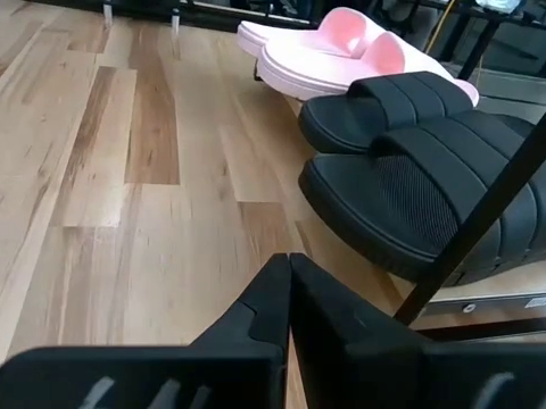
The scene depth at the spot at pixel 112,207 is 26.3 cm.
The scene depth at the spot at pixel 412,140 is 22.4 cm.
The z-distance from the camera to the spot at pixel 344,227 is 19.9 cm.
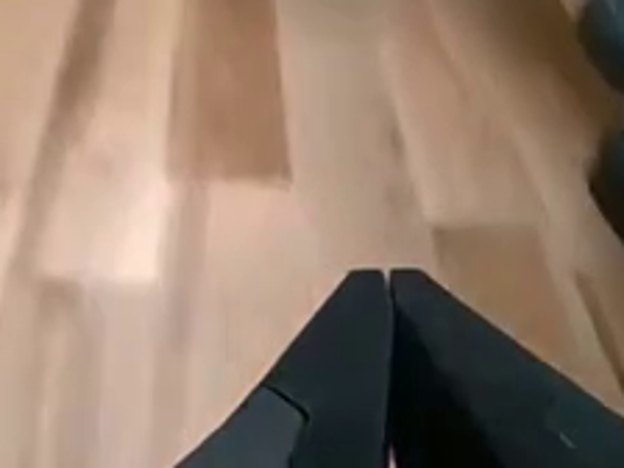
The scene depth at the spot at pixel 20,316 is 25.8 cm.
The scene depth at the spot at pixel 227,260 is 28.4 cm.
The z-distance from the camera to the spot at pixel 511,363 is 8.0 cm.
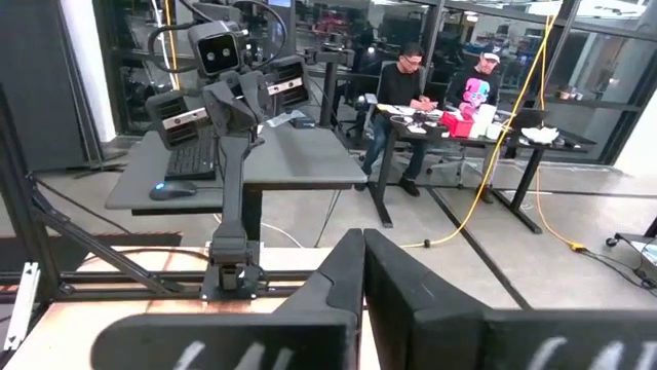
The scene depth at the spot at pixel 392,202 is 325.6 cm.
The scene depth at the spot at pixel 298,130 is 150.7 cm.
The z-distance from the camera to the spot at pixel 512,167 is 456.0 cm.
